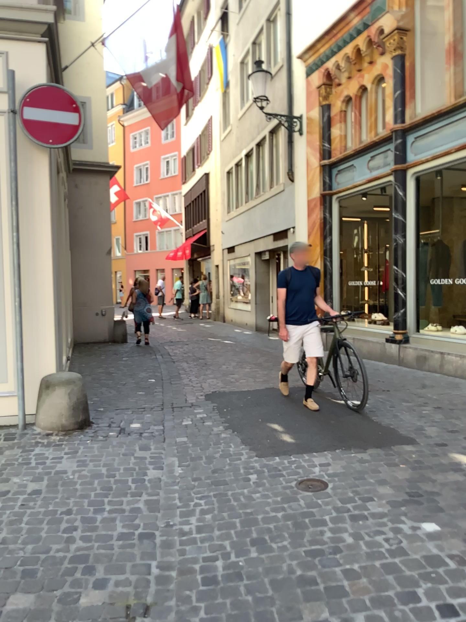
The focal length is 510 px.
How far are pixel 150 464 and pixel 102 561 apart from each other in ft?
4.09

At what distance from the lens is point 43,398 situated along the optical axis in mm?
4500

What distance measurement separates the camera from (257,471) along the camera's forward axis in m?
3.53

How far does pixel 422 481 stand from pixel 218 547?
1.45 metres

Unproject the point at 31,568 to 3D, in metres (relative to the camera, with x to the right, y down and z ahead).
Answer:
(-0.95, 1.21, 2.40)

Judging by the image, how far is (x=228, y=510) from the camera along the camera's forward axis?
117 inches

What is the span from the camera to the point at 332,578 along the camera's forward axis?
2.28 meters

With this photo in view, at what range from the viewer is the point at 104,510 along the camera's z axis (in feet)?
9.78

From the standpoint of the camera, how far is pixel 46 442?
163 inches

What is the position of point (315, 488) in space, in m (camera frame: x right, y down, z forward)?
(0.51, 1.12, 3.21)

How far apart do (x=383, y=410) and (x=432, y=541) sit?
96.6 inches

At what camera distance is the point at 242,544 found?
261cm

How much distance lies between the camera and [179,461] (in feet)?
12.3

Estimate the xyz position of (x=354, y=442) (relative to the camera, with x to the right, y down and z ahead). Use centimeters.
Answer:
(95, 105, 405)

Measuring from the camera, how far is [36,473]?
349 cm
